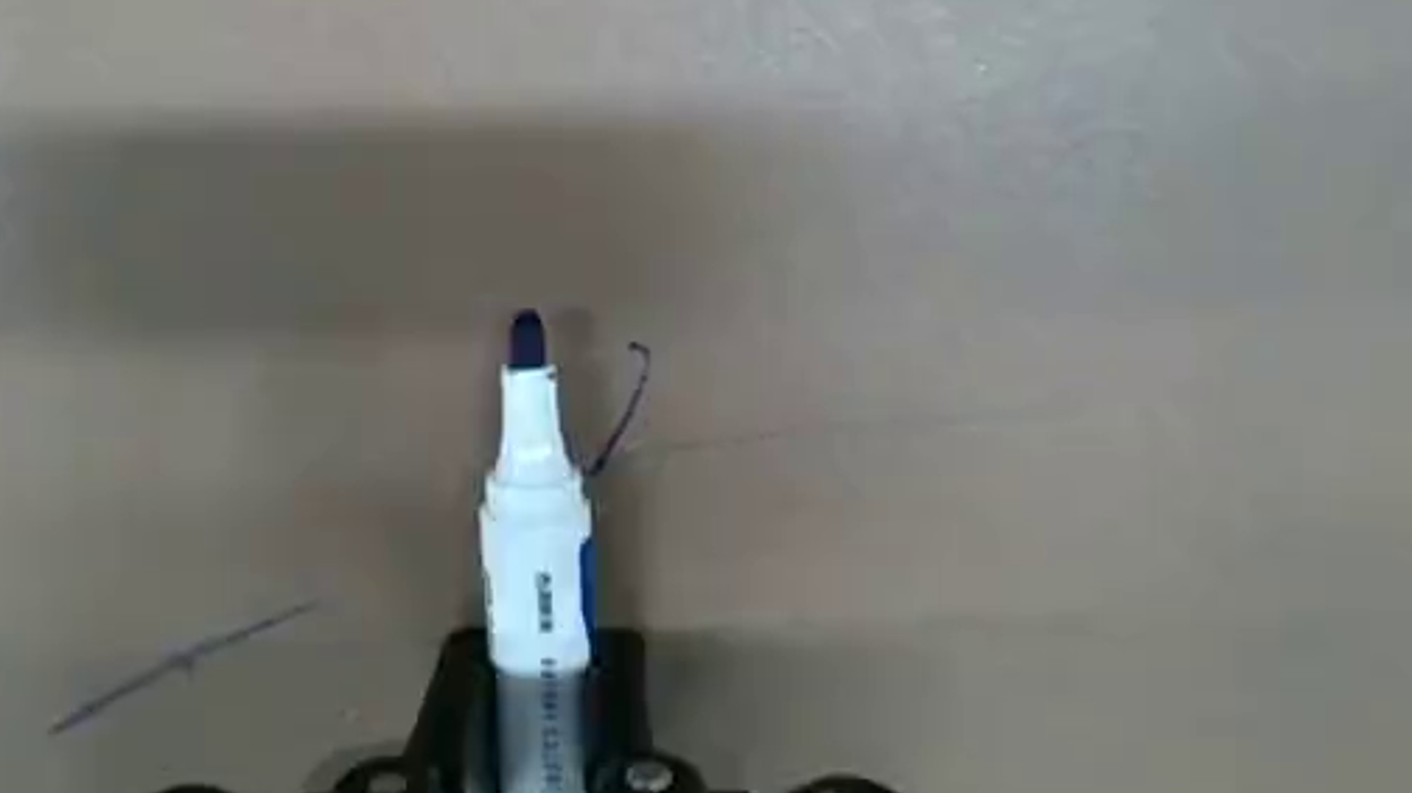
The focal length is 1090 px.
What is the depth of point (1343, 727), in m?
0.156
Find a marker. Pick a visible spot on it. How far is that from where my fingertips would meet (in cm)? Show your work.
Where the fingertips would meet: pixel (552, 682), depth ≈ 15.6 cm
Marker: pixel (536, 508), depth ≈ 13.8 cm
Forward = object depth − fingertip depth = 13.8 − 15.6 = -1.8 cm
Right of the fingertips ≈ -0.1 cm
Down from the fingertips ≈ -2.8 cm
Total distance = √(forward² + right² + down²) = √((-1.8)² + (-0.1)² + (-2.8)²) = 3.3 cm
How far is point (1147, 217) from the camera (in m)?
0.145
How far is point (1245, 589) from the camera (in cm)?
15.3
